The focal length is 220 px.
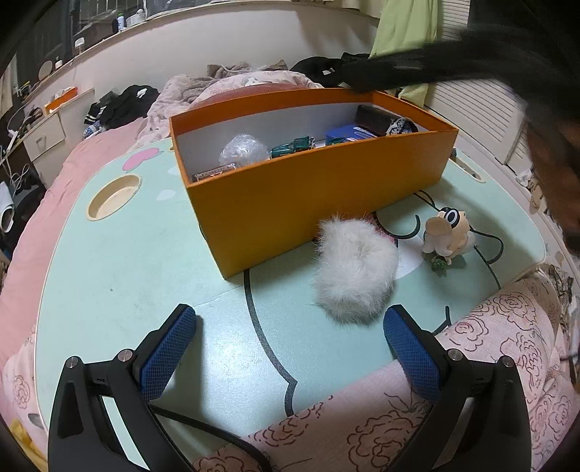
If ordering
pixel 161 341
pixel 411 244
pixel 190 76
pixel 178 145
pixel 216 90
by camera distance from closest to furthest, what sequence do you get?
pixel 161 341 < pixel 411 244 < pixel 178 145 < pixel 216 90 < pixel 190 76

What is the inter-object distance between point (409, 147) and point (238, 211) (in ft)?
0.393

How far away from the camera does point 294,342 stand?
10.7 cm

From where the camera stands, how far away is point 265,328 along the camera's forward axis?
112 mm

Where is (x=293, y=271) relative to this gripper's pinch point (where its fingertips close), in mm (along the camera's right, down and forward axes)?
(3, -19, 4)

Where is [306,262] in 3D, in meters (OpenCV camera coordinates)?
(0.011, 0.011, 0.138)

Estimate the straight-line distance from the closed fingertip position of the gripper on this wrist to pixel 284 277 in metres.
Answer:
0.016

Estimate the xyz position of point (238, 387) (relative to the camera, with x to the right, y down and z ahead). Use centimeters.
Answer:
(-2.4, 6.9, 9.1)

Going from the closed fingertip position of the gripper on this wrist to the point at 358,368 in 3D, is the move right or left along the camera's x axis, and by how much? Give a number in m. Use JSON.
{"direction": "right", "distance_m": 0.035}

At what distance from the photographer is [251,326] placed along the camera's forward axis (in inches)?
4.42

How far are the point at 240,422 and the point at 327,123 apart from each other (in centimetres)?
27.1

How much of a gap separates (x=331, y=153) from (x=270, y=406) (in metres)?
0.123

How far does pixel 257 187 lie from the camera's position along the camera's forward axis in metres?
0.092

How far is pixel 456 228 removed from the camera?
114 millimetres

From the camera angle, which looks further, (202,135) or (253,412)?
(202,135)

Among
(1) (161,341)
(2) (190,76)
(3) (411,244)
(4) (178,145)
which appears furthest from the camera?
(2) (190,76)

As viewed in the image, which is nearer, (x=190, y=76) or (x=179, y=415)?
(x=179, y=415)

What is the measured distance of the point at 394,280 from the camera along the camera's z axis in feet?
0.423

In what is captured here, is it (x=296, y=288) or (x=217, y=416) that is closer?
(x=217, y=416)

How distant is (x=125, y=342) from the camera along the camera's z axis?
98 millimetres

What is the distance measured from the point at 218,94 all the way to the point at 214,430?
478 millimetres

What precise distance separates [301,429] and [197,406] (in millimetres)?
52

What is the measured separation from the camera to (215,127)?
179 millimetres

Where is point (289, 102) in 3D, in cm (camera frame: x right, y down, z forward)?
(0.1, -14.2, 19.3)

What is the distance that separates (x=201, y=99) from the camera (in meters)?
0.440

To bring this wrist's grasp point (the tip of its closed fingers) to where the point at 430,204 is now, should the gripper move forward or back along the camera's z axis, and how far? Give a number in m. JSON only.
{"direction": "forward", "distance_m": 0.048}

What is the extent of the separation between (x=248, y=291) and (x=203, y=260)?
0.039 meters
